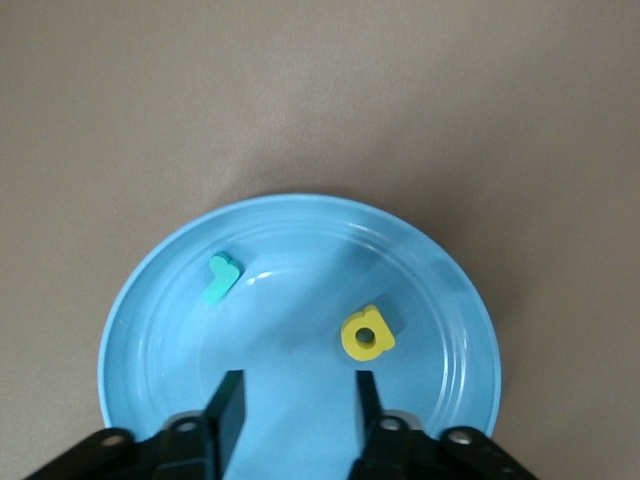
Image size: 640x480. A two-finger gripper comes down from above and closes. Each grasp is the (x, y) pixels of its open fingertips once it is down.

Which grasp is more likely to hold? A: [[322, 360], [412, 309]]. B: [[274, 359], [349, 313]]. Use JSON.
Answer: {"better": "A", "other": "finger_hits_object"}

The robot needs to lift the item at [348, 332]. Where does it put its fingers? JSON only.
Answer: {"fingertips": [[327, 356], [403, 308]]}

